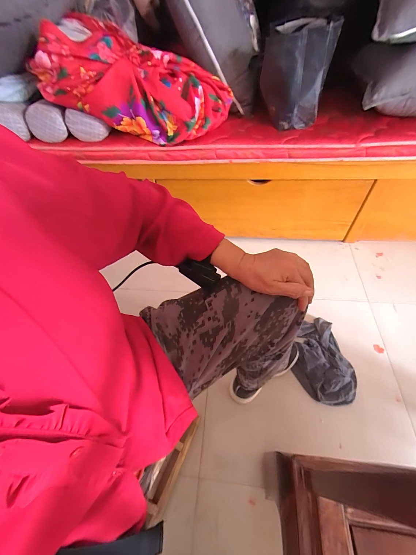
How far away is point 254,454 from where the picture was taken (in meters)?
0.697

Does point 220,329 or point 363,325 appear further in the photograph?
point 363,325

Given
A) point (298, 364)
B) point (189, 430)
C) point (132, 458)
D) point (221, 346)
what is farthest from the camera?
point (298, 364)

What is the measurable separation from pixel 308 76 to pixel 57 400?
3.541 ft

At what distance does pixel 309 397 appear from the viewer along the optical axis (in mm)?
771

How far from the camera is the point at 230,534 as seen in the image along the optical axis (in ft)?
1.978

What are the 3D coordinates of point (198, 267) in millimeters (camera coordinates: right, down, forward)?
(-16, -17, 398)

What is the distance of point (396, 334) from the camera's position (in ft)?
2.961

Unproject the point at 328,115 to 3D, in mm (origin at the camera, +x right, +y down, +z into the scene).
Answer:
(496, -666, 981)

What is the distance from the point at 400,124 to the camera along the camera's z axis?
86.6 cm

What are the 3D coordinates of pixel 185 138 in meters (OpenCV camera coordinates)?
(-0.080, -0.492, 0.844)

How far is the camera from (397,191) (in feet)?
3.101

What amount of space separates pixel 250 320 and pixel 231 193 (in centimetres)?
74.5

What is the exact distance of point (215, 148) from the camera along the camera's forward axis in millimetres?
856

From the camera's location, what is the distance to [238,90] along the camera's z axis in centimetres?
95.8

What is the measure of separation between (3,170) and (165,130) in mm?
787

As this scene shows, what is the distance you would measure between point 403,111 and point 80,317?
3.976 ft

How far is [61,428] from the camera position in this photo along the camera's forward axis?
0.686 feet

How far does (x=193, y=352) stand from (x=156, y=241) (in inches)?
8.17

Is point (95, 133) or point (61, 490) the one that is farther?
point (95, 133)

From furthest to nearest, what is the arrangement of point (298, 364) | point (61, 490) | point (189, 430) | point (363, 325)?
point (363, 325)
point (298, 364)
point (189, 430)
point (61, 490)

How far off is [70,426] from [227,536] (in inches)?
26.38

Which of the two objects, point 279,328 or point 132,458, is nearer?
point 132,458
